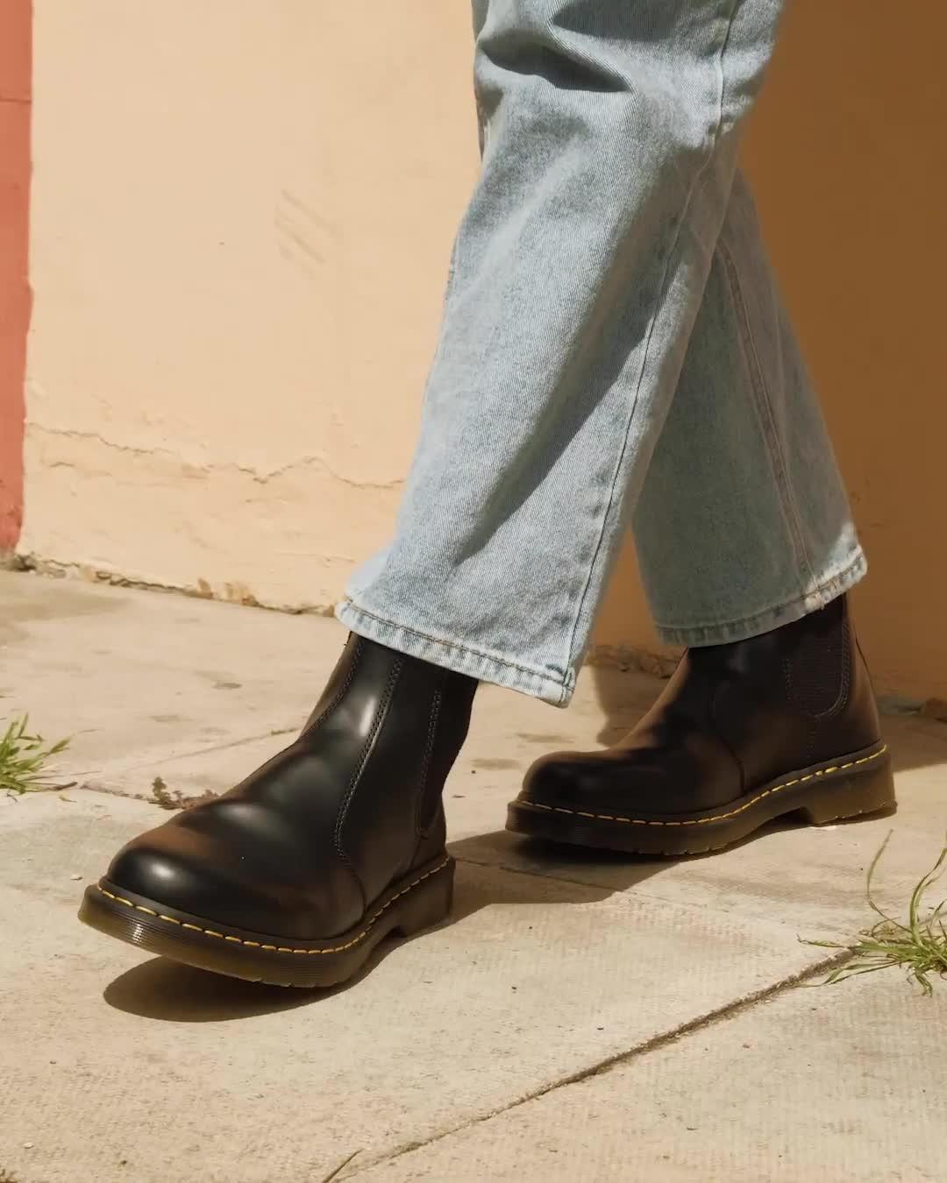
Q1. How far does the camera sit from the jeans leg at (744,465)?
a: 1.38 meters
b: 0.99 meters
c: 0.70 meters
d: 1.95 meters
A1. d: 1.95 meters

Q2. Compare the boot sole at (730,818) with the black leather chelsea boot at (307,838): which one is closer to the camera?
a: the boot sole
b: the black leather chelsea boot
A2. b: the black leather chelsea boot

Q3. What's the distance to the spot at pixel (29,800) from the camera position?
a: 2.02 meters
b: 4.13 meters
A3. a: 2.02 meters

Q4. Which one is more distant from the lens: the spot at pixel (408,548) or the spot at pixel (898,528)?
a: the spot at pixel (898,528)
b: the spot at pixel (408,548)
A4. a: the spot at pixel (898,528)

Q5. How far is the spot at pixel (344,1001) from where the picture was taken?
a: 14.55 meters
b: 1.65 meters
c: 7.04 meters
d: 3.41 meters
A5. b: 1.65 meters

